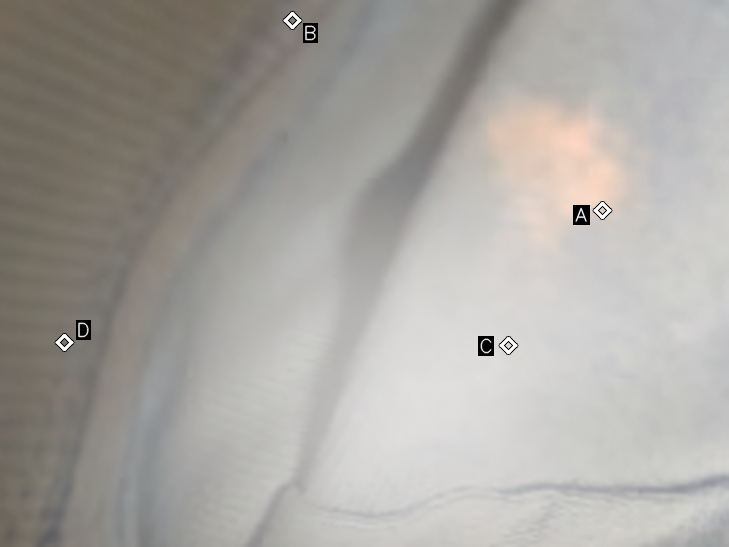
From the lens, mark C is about 3 in away.
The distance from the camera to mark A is 3 in.
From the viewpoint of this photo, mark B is 3 in away.
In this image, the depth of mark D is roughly 3 in.
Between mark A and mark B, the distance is 1 in.
